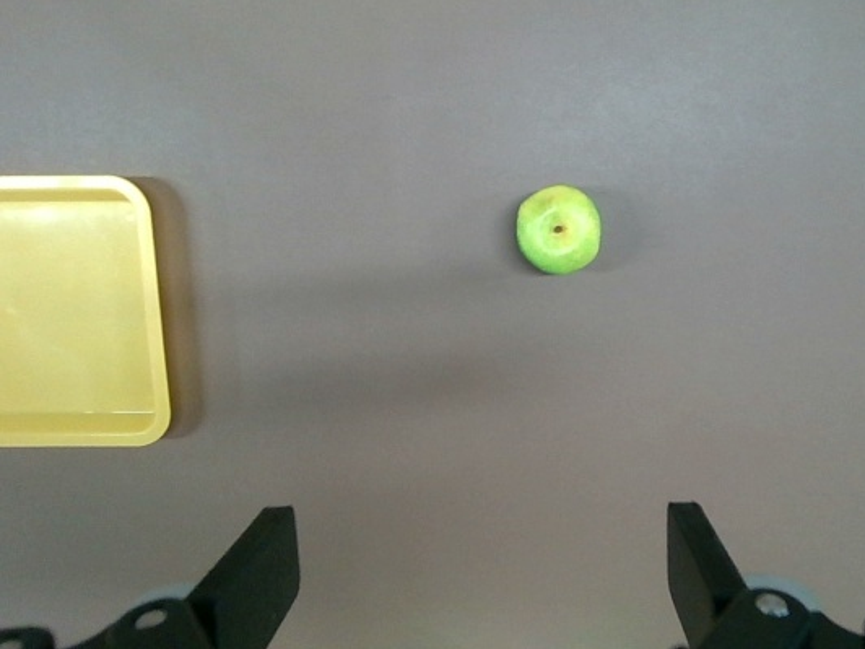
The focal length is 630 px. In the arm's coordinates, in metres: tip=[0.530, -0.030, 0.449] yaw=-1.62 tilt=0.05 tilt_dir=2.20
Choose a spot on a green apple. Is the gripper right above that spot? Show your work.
Green apple: pixel (558, 218)
Where the gripper would land: (528, 278)
Gap right in the image ≈ 0.028 m
Gap up in the image ≈ 0.060 m
Image right, in the arm's axes = (cos(yaw), sin(yaw)) = (cos(-1.62), sin(-1.62)) = (-0.049, -0.999)
Image up, in the arm's axes = (-sin(yaw), cos(yaw)) = (0.999, -0.049)
Move = gap right × image right + gap up × image up = 0.028 × (-0.049, -0.999) + 0.060 × (0.999, -0.049) = (0.059, -0.031) m
Goal = tip + move = (0.530, -0.030) + (0.059, -0.031) = (0.589, -0.061) m
Length of the move = √(0.059² + (-0.031)²) = 0.067 m
Lined up (within 0.02 m)? 0.067 ≥ 0.02, so no
